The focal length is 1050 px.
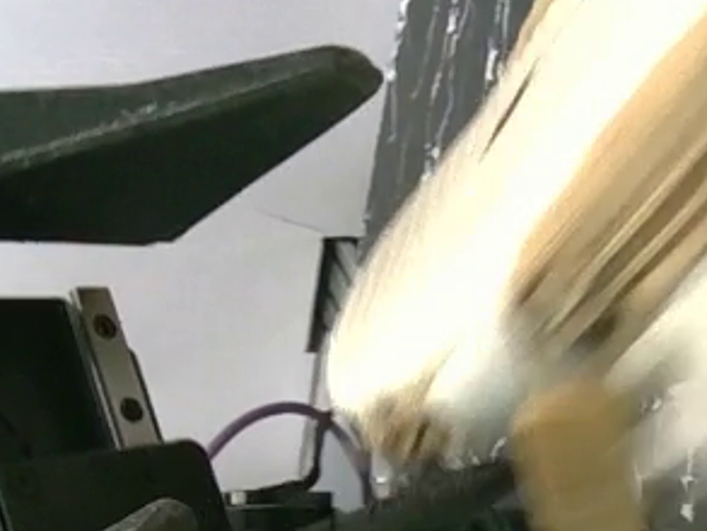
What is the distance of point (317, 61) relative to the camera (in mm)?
191

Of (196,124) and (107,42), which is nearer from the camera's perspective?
(196,124)

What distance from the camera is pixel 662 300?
0.132 meters

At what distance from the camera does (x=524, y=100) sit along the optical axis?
148 mm

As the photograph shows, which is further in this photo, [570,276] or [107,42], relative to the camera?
[107,42]

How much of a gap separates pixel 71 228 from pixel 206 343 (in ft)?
1.963

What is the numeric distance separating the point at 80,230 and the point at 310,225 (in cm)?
57.2

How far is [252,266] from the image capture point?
0.788 metres

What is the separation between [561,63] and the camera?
143 millimetres

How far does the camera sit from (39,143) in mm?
187

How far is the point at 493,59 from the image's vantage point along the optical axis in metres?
0.528

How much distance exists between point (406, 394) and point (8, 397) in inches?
4.14

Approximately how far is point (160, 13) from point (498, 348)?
0.587 metres

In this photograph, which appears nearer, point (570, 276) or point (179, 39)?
point (570, 276)

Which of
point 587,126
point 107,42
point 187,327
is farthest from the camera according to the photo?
point 187,327

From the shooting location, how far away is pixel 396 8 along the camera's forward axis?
70.8cm

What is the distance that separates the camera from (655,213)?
0.128 m

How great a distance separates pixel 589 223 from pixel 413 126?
0.509m

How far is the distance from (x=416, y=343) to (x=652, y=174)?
0.042 meters

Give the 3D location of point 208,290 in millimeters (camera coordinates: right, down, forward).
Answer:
(-104, 20, 785)

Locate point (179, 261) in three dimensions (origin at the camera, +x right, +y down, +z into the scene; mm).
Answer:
(-122, -1, 770)

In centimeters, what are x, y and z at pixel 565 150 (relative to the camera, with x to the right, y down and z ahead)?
(2.7, -1.4, 13.5)

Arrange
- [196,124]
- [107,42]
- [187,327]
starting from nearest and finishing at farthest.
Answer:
[196,124]
[107,42]
[187,327]
